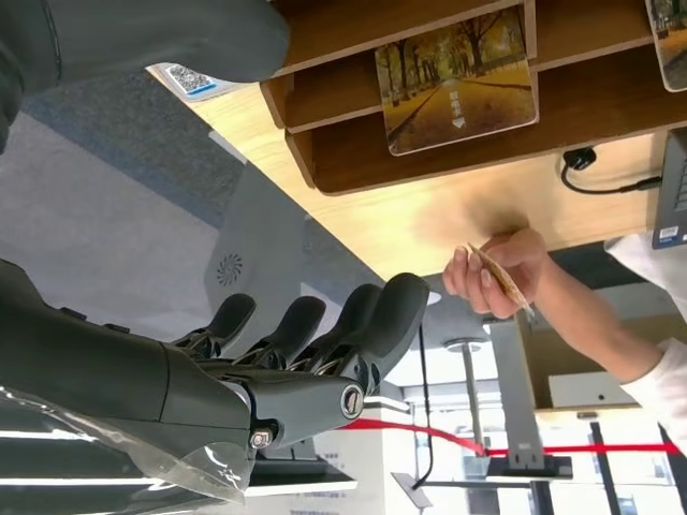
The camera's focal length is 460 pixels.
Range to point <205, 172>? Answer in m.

1.683 m

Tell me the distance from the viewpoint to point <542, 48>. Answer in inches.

6.9 in

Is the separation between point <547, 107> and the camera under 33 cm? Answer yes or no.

Yes

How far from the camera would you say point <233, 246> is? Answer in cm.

124.5 cm

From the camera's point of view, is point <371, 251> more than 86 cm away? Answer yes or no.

No

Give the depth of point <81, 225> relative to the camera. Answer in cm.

198.6 cm

